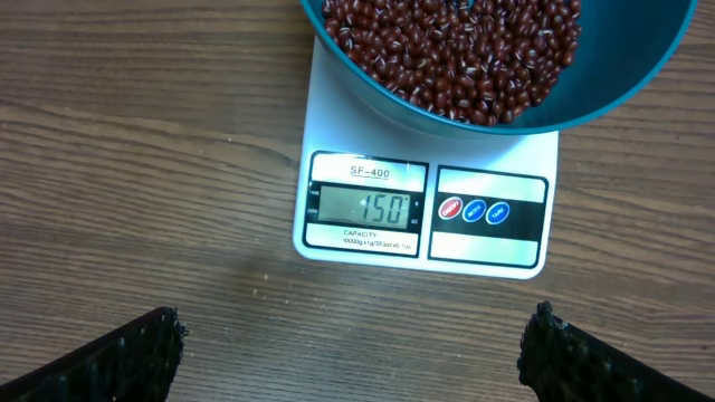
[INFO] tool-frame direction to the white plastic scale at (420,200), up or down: down
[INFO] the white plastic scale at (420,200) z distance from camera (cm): 21
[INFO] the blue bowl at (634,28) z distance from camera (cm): 16
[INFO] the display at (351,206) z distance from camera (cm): 21
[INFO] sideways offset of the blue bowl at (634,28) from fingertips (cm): 12 right
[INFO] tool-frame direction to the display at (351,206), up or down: down
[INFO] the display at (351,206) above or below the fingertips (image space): above
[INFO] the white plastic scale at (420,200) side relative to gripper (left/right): right
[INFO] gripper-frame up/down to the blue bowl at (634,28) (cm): 7 up
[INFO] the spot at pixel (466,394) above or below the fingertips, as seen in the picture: below
